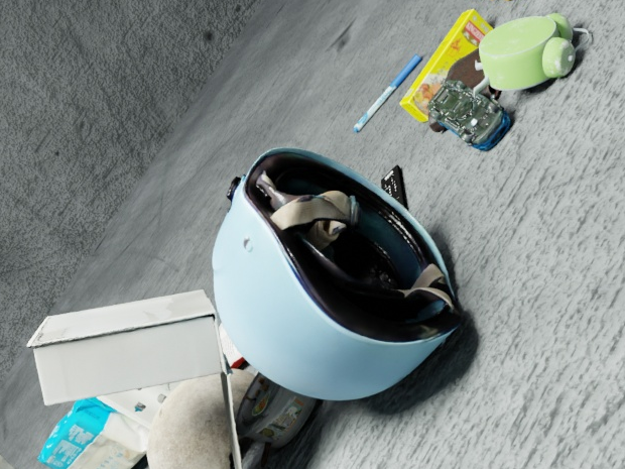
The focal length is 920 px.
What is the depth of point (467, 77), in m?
1.077
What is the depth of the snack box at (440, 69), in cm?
117.4
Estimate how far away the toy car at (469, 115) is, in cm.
100.4
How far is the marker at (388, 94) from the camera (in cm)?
136.5
